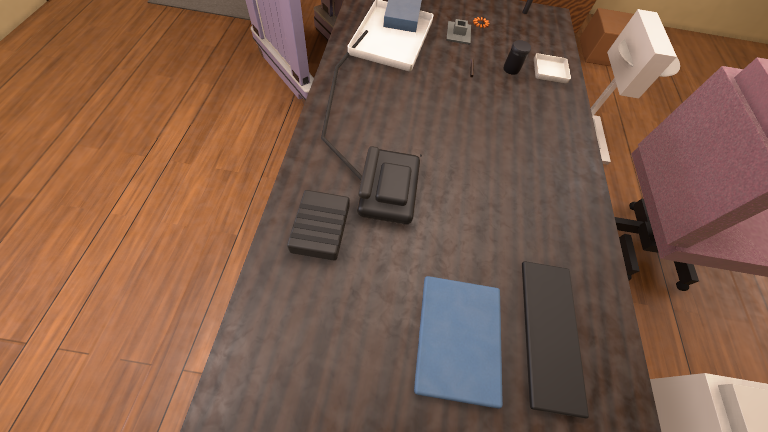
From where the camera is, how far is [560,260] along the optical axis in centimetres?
97.4

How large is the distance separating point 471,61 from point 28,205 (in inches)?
87.14

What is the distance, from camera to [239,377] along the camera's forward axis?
0.764 meters

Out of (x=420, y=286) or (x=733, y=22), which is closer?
(x=420, y=286)

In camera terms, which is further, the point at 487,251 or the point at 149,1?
the point at 149,1

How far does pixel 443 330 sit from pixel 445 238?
0.851ft

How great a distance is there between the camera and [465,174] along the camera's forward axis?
1.098 m

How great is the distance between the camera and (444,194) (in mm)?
1053

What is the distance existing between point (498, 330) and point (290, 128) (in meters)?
1.722

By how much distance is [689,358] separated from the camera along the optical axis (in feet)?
5.282

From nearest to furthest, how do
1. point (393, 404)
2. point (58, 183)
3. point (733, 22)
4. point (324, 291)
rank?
point (393, 404) < point (324, 291) < point (58, 183) < point (733, 22)

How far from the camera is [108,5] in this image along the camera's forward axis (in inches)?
100.04

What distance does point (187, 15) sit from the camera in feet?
8.398

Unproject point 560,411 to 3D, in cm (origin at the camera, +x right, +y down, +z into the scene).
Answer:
(39.3, 43.5, 76.7)

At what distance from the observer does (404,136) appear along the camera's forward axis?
115.6cm

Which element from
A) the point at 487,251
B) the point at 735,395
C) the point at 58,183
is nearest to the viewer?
the point at 487,251

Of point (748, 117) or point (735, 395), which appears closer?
point (735, 395)

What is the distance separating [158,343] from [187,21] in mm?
2288

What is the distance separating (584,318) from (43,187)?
97.01 inches

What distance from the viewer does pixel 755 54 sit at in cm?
293.8

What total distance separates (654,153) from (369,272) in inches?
55.05

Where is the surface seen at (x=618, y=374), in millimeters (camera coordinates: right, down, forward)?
(567, 383, 834)

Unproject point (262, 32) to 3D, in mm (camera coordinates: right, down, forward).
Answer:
(-757, -1144, 2150)
